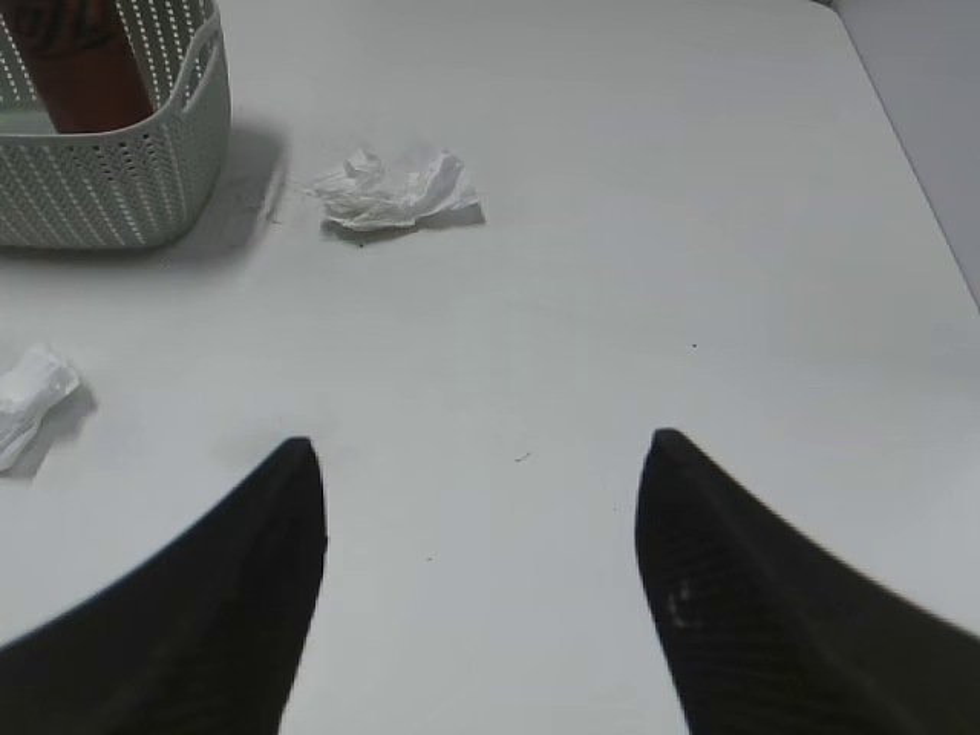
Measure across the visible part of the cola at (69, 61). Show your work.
Real size ≈ 5.1 cm
Edge pixels: (30, 75), (128, 40)
Size in pixels = √((128 - 30)² + (75 - 40)²) = 104 px
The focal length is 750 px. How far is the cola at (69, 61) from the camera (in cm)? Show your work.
Depth = focal length · real size / size in pixels = 750 · 5.1 / 104 = 36.8 cm
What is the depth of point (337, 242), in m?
0.446
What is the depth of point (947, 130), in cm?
47.6
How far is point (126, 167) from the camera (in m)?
0.365
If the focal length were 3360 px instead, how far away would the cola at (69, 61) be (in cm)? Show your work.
Depth = focal length · real size / size in pixels = 3360 · 5.1 / 104 = 164.8 cm
